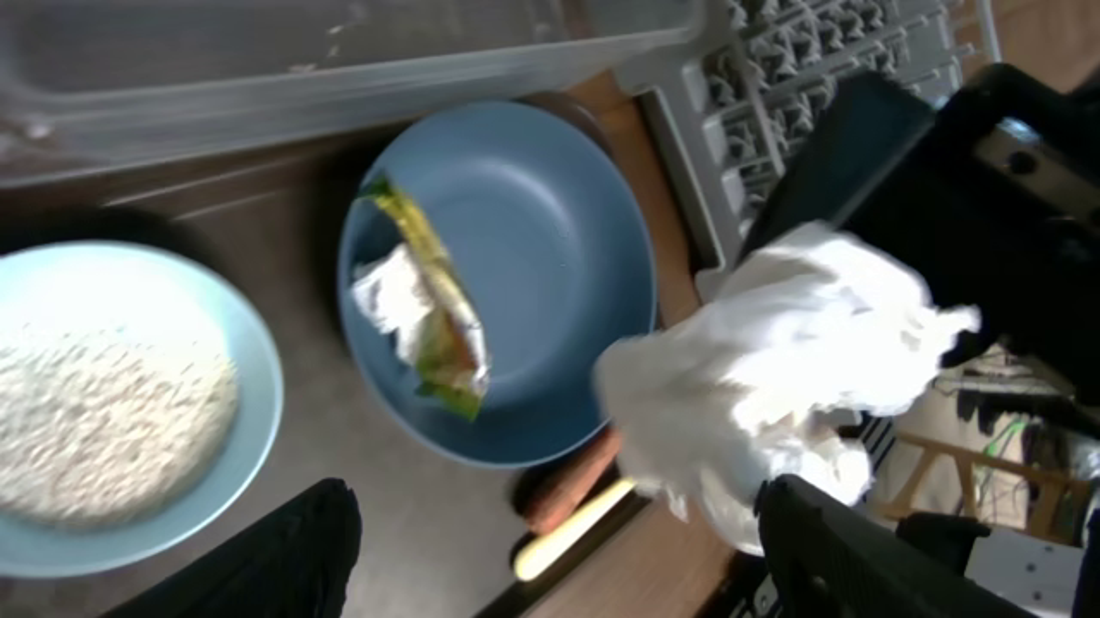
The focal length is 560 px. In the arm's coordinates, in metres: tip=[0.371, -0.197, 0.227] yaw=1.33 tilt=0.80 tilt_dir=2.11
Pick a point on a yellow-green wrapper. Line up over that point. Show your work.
Yellow-green wrapper: at (423, 308)
Spot straight below the gripper: (284, 401)
Gap right in the picture ~ 0.061 m
Gap up in the picture ~ 0.049 m
Picture right, in the arm's axes = (cos(yaw), sin(yaw)) = (cos(1.33), sin(1.33)) = (0.238, 0.971)
Picture up, in the arm's axes = (-sin(yaw), cos(yaw)) = (-0.971, 0.238)
Move = gap right * picture right + gap up * picture up = 0.061 * (0.238, 0.971) + 0.049 * (-0.971, 0.238) = (-0.033, 0.071) m
Goal = tip + move = (0.371, -0.197) + (-0.033, 0.071) = (0.338, -0.126) m
Distance to move = sqrt((-0.033)**2 + 0.071**2) = 0.078 m
Lined up to begin with (within 0.02 m)? 0.078 >= 0.02, so no
